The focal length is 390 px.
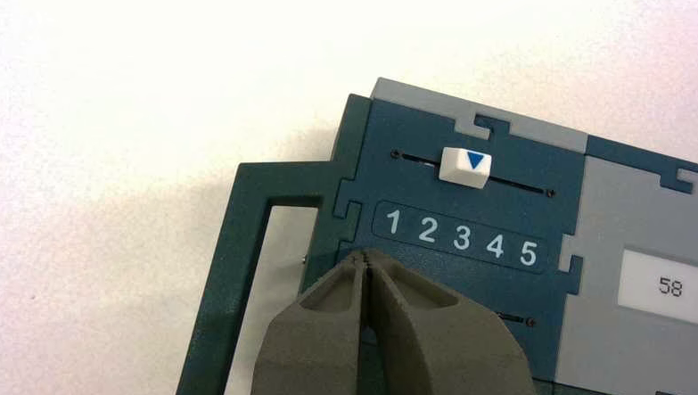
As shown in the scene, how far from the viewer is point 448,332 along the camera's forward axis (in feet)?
0.254

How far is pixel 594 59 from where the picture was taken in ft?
0.926

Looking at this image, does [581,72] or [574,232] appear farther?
[581,72]

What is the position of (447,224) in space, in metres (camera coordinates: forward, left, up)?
(0.162, -0.041, -0.011)

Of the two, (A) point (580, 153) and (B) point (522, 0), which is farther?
(B) point (522, 0)

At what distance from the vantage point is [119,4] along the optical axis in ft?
0.809

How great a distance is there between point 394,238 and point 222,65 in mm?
170

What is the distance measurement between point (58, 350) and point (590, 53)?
1.310ft

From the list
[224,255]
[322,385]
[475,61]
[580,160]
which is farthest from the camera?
[475,61]

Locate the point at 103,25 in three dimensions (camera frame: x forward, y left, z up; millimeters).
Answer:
(244, 158, 111)

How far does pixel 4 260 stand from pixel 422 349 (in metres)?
0.261

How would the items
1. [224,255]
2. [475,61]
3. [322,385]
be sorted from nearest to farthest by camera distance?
[322,385] < [224,255] < [475,61]

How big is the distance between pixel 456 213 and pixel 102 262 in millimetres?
204

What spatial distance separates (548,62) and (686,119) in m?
0.111

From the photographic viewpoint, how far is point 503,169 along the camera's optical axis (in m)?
0.168

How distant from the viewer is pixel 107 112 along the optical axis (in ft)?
0.776

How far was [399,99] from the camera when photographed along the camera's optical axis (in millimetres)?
168

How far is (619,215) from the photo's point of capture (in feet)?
0.569

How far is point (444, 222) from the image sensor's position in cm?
16.2

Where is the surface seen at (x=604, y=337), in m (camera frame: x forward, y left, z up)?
(0.165, -0.109, -0.060)

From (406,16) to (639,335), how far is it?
228 mm

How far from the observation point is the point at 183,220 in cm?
23.3

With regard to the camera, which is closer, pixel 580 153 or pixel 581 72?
pixel 580 153
